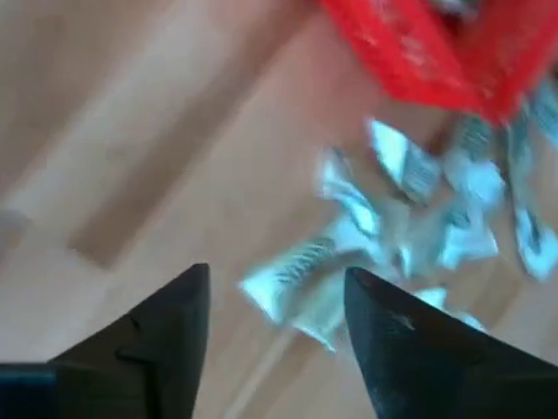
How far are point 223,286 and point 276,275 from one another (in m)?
0.03

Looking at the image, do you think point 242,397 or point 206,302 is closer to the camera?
point 206,302

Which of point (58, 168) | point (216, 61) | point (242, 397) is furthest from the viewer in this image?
point (242, 397)

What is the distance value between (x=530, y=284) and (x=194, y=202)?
22.8cm

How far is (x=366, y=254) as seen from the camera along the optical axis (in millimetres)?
201

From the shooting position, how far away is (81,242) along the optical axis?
14.0cm

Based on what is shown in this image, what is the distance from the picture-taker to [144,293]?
15.2cm

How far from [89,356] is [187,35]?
5.07 inches

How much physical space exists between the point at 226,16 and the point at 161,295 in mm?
119

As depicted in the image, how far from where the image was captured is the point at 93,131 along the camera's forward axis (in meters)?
0.14

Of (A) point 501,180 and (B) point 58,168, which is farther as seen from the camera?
(A) point 501,180

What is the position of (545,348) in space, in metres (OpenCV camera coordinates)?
(0.180, 0.094, 0.281)

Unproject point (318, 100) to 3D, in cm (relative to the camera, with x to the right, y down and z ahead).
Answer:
(1.7, -4.8, 18.0)

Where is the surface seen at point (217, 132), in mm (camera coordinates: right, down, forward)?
(-25, -31, 160)

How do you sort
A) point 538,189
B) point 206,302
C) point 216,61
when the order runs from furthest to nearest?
point 538,189
point 216,61
point 206,302

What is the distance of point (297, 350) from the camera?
0.19 metres

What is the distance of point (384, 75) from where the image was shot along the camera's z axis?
0.585 feet

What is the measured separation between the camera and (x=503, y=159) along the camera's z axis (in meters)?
0.24

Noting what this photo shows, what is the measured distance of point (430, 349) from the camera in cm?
6.8

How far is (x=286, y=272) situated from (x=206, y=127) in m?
0.07

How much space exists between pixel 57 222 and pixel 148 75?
0.06 m

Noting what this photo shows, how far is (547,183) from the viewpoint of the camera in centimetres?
26.3

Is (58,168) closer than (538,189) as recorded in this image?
Yes
